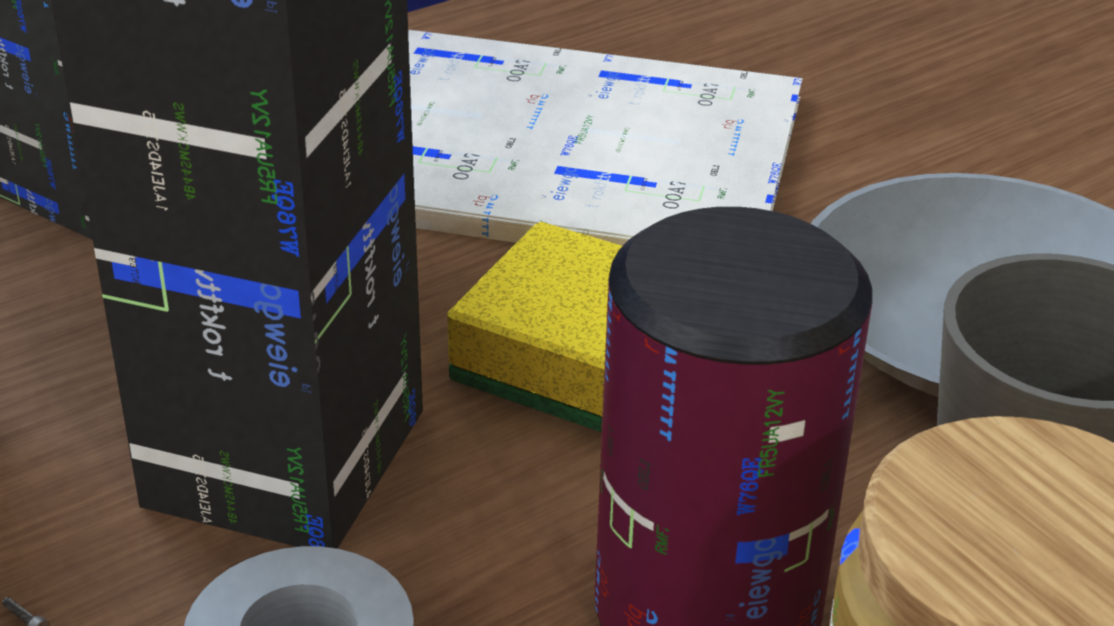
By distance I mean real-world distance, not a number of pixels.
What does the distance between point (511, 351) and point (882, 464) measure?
0.209 metres

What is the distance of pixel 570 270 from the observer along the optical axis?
22.76 inches

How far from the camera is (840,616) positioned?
361 millimetres

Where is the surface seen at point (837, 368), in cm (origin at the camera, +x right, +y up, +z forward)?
(6.8, -1.3, 40.5)

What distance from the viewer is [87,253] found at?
24.95 inches

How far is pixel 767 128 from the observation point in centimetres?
70.0

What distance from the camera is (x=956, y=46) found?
78.7 centimetres

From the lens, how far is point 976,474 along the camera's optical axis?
0.359 metres

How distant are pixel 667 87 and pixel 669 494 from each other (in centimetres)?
33.7

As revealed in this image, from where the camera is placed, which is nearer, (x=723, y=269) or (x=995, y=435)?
(x=995, y=435)

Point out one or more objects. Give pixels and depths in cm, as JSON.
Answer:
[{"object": "bolt", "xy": [24, 614], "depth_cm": 47.8}]

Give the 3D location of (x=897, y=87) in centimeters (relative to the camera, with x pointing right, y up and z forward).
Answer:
(15.4, 10.2, 75.3)

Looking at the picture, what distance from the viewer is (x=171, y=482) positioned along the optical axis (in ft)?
1.666

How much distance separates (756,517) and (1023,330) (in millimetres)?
108

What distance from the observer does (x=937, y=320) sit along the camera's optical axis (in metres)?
0.601

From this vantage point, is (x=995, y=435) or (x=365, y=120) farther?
(x=365, y=120)

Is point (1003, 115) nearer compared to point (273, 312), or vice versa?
point (273, 312)

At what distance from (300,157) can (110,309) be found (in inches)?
3.50
